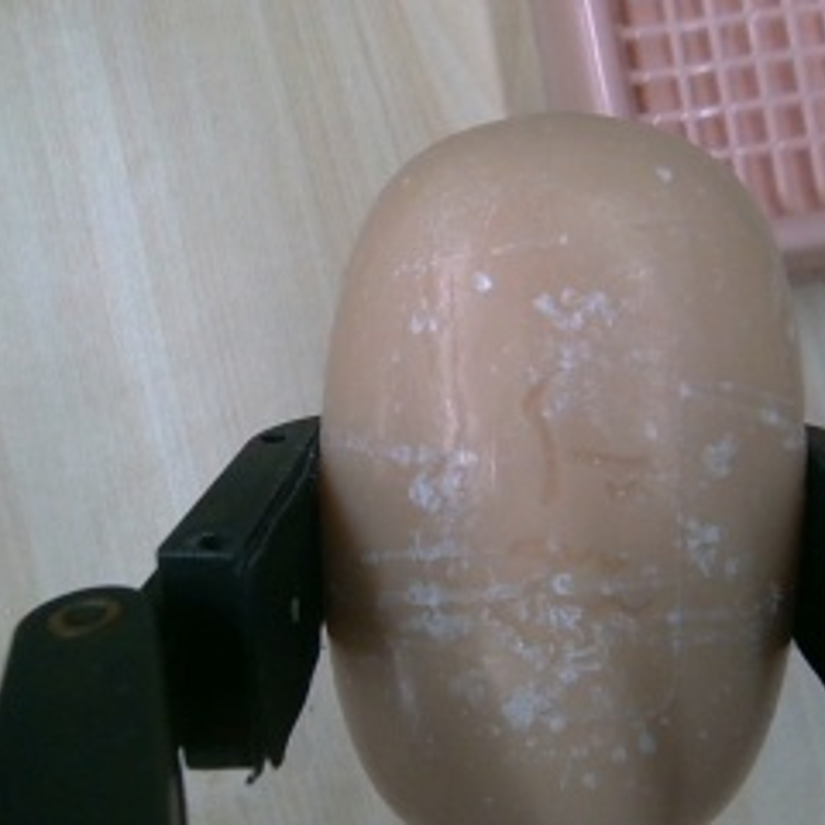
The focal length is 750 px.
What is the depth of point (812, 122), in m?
0.163
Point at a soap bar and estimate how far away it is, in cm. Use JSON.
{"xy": [562, 421], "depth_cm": 7.1}
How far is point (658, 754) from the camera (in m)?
0.072
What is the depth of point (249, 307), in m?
0.172
